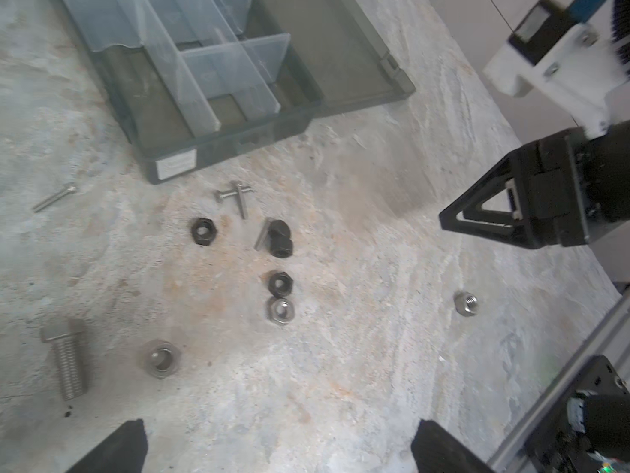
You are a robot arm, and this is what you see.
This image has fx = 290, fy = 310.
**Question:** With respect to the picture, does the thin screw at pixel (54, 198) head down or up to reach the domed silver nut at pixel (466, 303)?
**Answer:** Down.

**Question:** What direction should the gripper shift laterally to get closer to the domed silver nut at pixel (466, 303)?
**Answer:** Right.

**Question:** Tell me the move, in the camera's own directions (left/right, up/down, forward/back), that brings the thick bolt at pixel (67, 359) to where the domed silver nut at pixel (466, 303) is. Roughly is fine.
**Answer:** Right by 36 cm / up by 2 cm / forward by 14 cm.

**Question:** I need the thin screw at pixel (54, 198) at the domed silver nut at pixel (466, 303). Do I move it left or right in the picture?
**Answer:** Right.

